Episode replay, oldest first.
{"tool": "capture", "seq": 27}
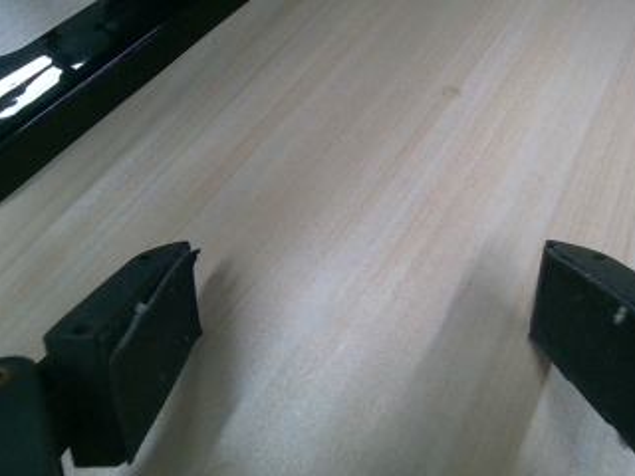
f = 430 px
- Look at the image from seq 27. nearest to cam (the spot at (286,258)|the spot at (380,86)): spot at (286,258)
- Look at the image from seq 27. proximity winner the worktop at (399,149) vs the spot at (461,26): worktop at (399,149)
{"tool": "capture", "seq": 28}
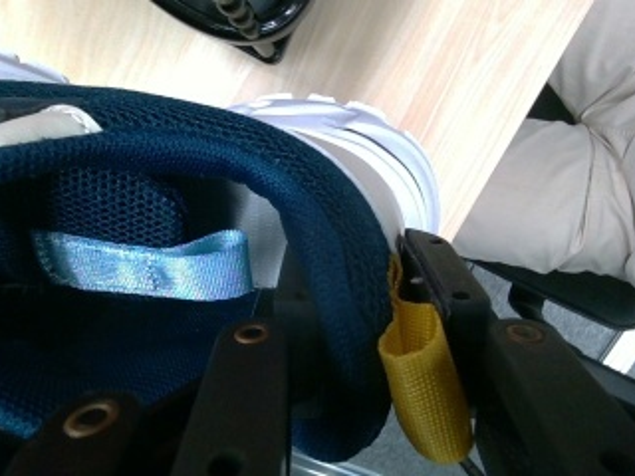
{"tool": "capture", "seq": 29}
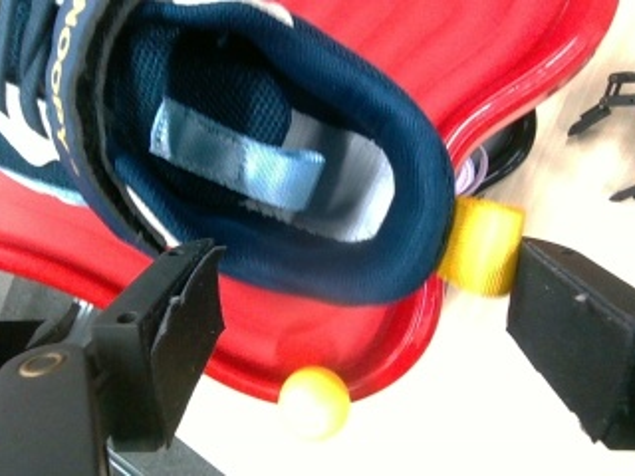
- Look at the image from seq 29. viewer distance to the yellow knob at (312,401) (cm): 18.1
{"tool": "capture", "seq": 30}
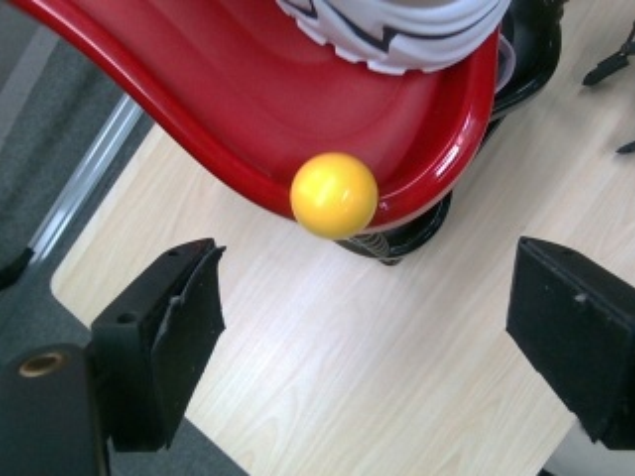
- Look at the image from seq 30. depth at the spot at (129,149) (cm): 126.0
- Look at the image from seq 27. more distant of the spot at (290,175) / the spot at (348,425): spot at (290,175)
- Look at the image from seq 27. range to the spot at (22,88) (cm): 12.2
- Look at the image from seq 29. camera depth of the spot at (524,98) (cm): 19.4
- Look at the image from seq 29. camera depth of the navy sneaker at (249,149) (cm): 13.7
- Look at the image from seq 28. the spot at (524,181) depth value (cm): 51.8
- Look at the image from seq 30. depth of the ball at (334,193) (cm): 14.7
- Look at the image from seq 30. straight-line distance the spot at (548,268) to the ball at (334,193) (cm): 7.8
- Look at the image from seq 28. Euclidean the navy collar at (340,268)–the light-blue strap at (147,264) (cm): 4.9
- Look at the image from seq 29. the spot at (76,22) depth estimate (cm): 9.3
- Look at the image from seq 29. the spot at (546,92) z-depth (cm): 19.5
